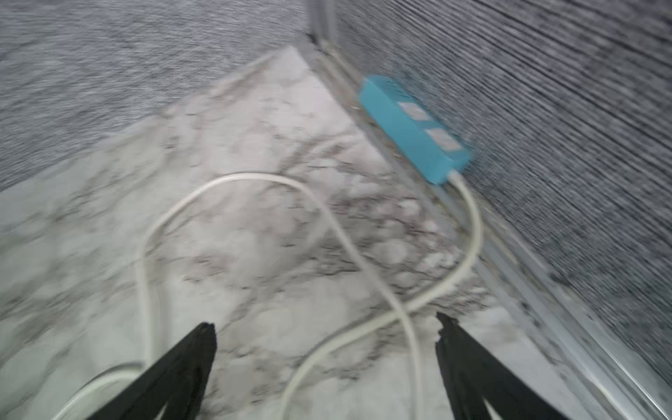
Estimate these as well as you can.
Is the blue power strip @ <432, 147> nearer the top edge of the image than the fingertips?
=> yes
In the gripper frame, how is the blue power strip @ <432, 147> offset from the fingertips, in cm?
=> 10.8cm to the right / 2.4cm up / 19.5cm forward
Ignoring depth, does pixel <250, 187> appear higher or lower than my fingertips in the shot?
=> higher
